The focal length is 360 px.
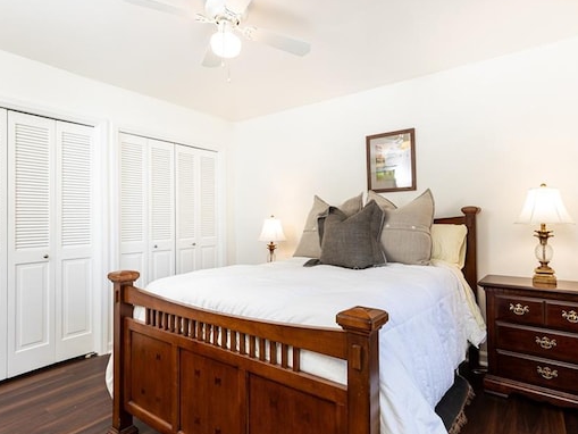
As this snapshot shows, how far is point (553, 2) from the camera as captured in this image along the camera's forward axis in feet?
6.52

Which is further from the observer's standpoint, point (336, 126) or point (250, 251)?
point (250, 251)

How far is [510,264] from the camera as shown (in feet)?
8.54

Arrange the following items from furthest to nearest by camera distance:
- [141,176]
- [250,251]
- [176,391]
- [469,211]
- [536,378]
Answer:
1. [250,251]
2. [141,176]
3. [469,211]
4. [536,378]
5. [176,391]

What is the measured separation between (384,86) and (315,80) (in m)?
0.66

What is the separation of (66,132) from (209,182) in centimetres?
151

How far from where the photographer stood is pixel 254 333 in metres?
1.36

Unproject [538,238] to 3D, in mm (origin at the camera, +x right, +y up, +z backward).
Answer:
(1657, -139, -2304)

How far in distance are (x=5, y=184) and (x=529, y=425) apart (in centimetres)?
373

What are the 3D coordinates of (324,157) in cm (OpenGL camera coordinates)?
(37, 62, -366)

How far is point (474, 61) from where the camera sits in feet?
8.96

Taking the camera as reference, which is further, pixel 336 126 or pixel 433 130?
pixel 336 126

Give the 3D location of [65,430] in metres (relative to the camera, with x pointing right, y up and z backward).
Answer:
(-1.23, -1.17, -2.04)

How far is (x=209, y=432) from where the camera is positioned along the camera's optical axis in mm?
1512

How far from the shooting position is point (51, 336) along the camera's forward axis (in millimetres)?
2944

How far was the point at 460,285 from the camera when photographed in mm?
2265

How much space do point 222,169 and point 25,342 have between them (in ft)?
8.01

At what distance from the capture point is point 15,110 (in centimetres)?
276

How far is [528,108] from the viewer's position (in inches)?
99.4

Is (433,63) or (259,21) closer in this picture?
(259,21)

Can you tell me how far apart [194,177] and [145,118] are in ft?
2.60

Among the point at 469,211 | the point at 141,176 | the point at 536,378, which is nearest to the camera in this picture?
the point at 536,378

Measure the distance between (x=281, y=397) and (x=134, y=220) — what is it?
8.77 feet
